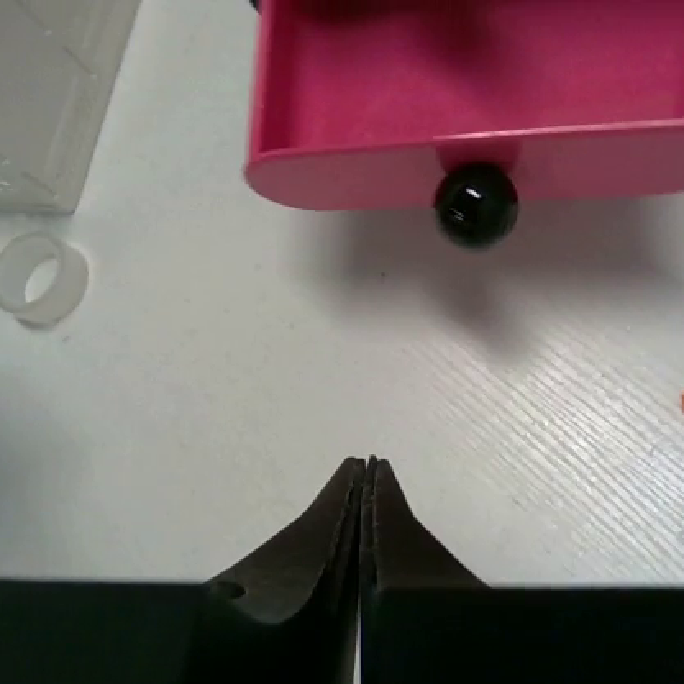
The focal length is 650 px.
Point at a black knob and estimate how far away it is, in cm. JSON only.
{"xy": [476, 204], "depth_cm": 22.0}
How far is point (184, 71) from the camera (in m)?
0.390
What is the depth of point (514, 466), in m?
0.287
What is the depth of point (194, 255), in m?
0.357
